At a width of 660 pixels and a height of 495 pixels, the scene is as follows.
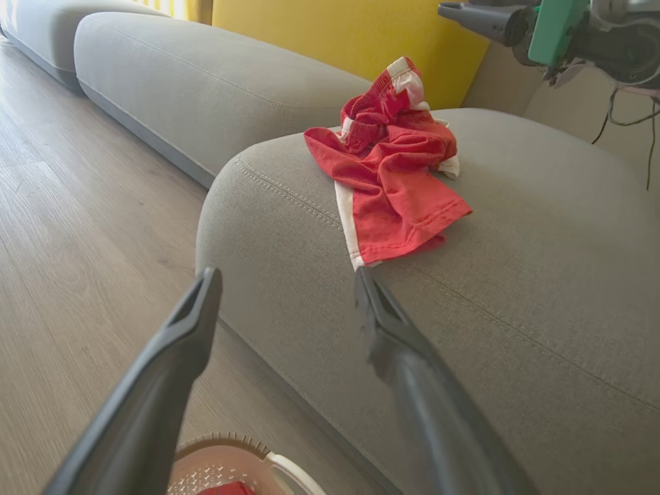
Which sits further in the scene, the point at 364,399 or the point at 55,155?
the point at 55,155

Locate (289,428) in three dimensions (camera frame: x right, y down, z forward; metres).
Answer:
(-0.061, 0.272, 0.508)

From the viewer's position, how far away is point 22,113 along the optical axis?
1.121 metres

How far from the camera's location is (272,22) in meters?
1.331

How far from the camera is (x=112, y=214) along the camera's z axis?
0.790 metres

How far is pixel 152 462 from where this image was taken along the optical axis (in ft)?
0.205

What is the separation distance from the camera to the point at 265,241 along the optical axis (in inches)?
15.52

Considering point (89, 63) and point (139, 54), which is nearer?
point (139, 54)

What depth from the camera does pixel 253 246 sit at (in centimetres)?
40.5

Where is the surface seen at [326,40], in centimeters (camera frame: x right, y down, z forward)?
(-1.2, -75.8, 120.5)

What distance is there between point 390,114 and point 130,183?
83.9 cm

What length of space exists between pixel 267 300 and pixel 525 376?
270 mm

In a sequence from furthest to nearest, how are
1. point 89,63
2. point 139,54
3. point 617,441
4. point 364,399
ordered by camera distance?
point 89,63, point 139,54, point 364,399, point 617,441

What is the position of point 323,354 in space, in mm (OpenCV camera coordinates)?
(-8, 120, 384)

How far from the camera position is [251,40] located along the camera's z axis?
3.701ft

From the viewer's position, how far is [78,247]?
676 mm

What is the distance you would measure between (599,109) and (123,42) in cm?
164.8

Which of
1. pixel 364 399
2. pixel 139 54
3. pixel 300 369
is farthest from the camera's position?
pixel 139 54

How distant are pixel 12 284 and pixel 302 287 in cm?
59.0

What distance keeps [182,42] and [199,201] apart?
46.1 centimetres

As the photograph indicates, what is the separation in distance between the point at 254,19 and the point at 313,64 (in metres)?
0.652

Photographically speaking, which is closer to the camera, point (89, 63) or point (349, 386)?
point (349, 386)

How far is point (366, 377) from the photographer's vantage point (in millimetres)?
359
